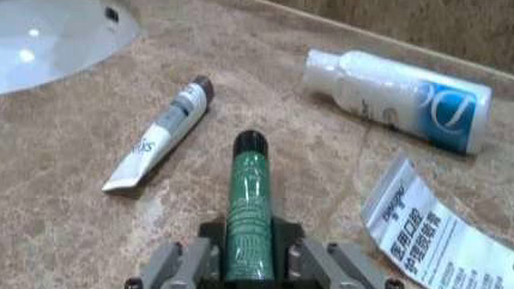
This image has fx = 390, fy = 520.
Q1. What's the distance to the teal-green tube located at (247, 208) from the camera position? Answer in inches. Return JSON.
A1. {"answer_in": 8.4}

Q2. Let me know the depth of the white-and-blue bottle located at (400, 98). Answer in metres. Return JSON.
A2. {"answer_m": 0.294}

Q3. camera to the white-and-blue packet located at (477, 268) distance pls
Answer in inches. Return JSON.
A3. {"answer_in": 8.1}

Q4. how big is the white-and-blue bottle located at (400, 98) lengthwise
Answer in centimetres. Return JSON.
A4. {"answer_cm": 14.0}

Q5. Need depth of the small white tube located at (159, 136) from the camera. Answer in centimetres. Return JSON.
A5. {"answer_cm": 28.2}

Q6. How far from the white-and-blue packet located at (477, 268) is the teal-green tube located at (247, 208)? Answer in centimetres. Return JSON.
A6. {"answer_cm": 12.4}

